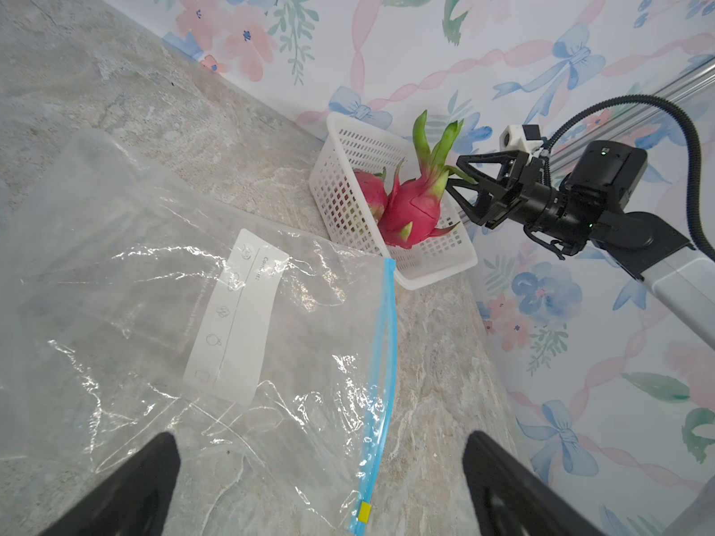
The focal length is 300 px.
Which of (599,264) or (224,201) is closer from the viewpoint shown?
(224,201)

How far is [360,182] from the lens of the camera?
46.0cm

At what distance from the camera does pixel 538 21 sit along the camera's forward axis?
0.53 m

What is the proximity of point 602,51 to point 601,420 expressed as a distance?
2.212ft

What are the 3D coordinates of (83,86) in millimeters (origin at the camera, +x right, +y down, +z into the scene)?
(-277, -172, 276)

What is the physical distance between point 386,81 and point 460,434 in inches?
23.31

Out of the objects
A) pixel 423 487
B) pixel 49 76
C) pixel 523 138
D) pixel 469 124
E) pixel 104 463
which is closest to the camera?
pixel 104 463

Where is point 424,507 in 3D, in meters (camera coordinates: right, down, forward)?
(0.086, 0.297, 0.407)

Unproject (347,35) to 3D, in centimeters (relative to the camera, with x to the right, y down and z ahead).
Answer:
(-1.9, -33.6, 47.1)

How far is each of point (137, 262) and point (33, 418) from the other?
127mm

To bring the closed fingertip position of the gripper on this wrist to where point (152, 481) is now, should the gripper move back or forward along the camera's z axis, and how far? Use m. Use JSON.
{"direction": "back", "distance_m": 0.020}

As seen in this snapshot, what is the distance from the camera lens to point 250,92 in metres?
0.49

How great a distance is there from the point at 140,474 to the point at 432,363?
0.54 metres

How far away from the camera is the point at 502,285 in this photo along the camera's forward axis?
2.827ft

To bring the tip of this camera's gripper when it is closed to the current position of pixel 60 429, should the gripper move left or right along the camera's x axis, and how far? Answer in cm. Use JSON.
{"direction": "left", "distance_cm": 18.9}

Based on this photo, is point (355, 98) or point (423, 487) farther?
point (355, 98)

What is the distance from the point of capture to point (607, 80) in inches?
26.20

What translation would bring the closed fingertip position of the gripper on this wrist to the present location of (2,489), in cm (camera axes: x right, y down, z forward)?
(-19.9, 7.1, 5.9)

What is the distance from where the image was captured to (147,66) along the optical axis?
1.128ft

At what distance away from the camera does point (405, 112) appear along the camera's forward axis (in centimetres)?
61.7

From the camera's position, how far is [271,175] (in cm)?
43.5

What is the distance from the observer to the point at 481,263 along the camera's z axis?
91.2cm

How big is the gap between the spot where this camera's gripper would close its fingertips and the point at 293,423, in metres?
0.25

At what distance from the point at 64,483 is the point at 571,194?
23.88 inches

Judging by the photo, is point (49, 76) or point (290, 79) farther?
point (290, 79)

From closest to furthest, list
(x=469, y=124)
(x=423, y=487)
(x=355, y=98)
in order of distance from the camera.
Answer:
(x=423, y=487) < (x=355, y=98) < (x=469, y=124)

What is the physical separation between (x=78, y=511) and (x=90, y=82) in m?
0.39
